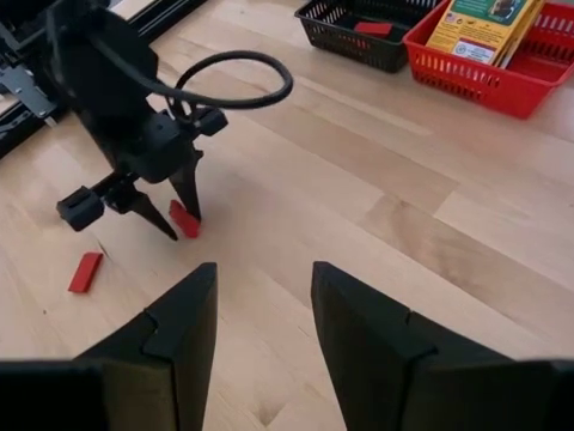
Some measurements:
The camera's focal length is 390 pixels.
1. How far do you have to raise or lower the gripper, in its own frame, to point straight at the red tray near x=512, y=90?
36 millimetres up
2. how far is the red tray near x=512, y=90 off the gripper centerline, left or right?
260 millimetres to the right
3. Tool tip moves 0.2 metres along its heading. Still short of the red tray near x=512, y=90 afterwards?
Yes
